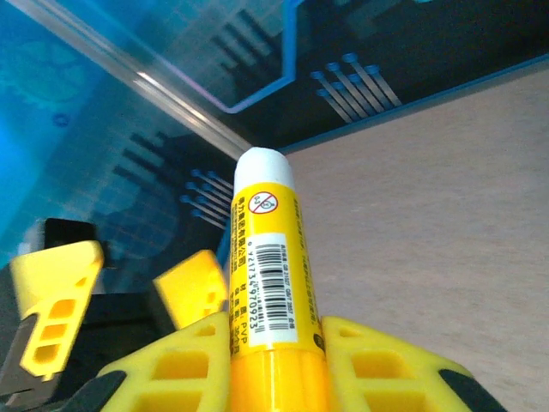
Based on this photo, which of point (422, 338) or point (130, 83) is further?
point (130, 83)

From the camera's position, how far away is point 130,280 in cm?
70.5

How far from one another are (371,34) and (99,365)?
0.546 metres

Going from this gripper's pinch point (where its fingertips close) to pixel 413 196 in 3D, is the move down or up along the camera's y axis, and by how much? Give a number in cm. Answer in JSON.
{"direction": "up", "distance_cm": 5.4}

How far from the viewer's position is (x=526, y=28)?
442 millimetres

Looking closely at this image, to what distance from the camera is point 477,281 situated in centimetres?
37.8

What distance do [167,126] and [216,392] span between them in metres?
0.813

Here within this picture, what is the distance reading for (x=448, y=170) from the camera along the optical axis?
472mm

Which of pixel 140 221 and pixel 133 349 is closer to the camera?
pixel 133 349

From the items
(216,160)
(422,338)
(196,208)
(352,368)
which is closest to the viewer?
(352,368)

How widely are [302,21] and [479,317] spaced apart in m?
0.485

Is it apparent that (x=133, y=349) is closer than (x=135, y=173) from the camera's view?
Yes

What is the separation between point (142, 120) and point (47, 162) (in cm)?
21.5

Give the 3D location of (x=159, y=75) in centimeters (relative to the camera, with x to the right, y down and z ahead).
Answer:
(-26.2, -30.4, 75.7)

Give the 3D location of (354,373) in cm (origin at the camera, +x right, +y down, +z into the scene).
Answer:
(1.5, 3.1, 6.2)

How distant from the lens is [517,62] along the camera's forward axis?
484mm

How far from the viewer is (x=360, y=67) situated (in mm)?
576

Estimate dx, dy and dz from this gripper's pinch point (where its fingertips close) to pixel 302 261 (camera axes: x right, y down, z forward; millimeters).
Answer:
(6, -20, 3)

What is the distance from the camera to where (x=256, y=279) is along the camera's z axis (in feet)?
0.289

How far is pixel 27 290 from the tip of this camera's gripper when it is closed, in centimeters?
12.2

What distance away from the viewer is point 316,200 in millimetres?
652

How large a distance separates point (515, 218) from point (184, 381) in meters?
0.432

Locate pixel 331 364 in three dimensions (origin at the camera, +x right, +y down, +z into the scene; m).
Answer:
(0.012, 0.033, 0.070)

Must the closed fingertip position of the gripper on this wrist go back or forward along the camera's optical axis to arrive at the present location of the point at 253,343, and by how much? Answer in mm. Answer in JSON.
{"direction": "back", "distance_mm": 17}

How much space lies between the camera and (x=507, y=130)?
0.435m

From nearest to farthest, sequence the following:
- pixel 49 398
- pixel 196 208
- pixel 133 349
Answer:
pixel 49 398
pixel 133 349
pixel 196 208

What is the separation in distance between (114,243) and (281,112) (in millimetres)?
454
